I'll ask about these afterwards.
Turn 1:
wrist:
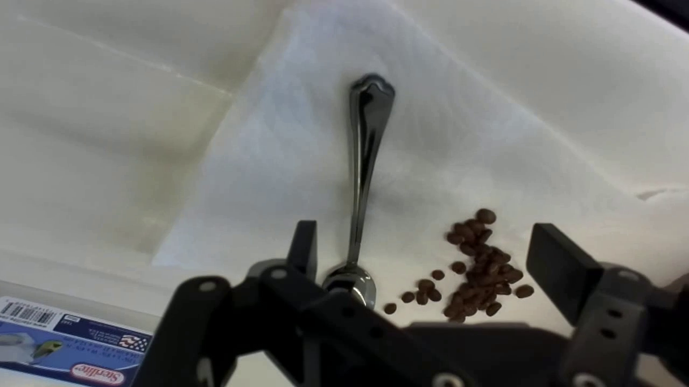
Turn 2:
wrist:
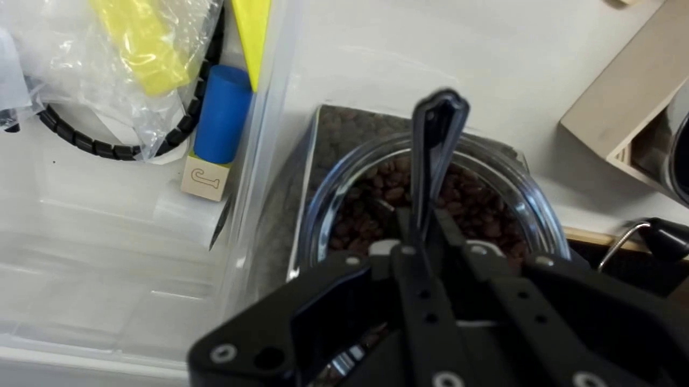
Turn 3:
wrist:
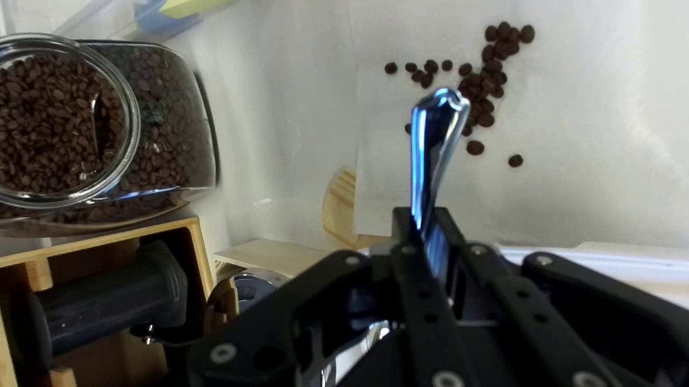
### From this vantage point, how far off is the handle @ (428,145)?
140 millimeters.

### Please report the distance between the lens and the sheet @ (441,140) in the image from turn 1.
184 millimeters.

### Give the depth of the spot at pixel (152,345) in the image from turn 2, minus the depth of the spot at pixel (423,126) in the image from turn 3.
172 millimeters.

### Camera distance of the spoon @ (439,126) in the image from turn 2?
141 millimeters.

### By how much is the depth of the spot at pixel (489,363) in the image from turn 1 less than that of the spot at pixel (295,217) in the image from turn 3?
286 millimeters.

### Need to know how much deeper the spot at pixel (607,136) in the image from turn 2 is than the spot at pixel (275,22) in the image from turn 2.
37 millimeters.

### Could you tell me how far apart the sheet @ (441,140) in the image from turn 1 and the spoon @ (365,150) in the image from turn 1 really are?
36 millimeters.

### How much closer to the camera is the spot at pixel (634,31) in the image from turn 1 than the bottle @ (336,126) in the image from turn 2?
55 millimeters.

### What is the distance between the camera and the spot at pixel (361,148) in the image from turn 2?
177 millimeters.

